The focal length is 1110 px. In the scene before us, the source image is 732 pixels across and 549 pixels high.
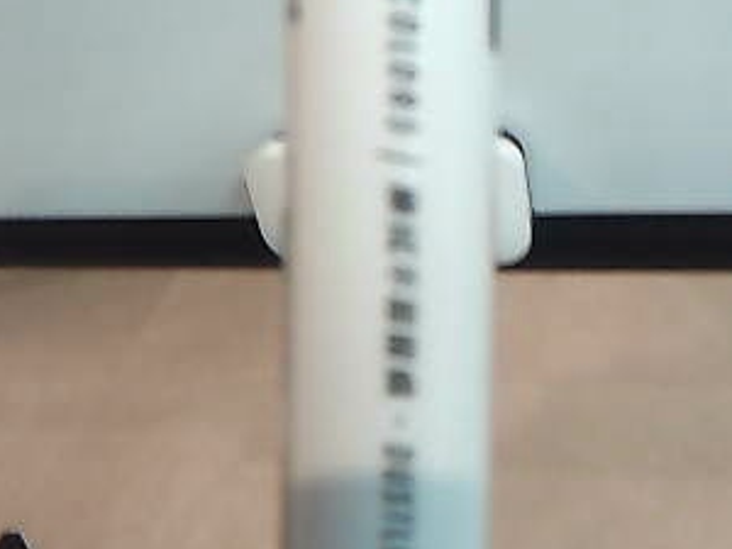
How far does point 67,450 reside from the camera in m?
1.524

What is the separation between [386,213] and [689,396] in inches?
51.73

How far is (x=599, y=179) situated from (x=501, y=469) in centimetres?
86.1

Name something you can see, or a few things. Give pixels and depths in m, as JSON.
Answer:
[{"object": "marker pen", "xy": [391, 145], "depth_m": 0.073}]

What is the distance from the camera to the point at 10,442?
1566 millimetres

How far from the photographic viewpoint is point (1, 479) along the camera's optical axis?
59.48 inches

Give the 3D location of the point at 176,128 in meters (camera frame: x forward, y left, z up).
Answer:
(0.542, 0.090, 0.070)

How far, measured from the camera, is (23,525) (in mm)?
1431

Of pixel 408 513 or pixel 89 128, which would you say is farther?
pixel 89 128

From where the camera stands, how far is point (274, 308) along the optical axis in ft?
5.471

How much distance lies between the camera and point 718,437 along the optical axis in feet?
4.125

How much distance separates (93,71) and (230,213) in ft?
0.307

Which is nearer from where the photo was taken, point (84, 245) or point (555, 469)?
point (84, 245)

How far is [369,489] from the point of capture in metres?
0.078

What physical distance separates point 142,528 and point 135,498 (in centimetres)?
5.4

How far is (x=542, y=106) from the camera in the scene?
473mm

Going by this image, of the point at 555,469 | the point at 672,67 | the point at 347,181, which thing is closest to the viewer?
the point at 347,181

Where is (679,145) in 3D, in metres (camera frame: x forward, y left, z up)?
(0.465, -0.135, 0.055)
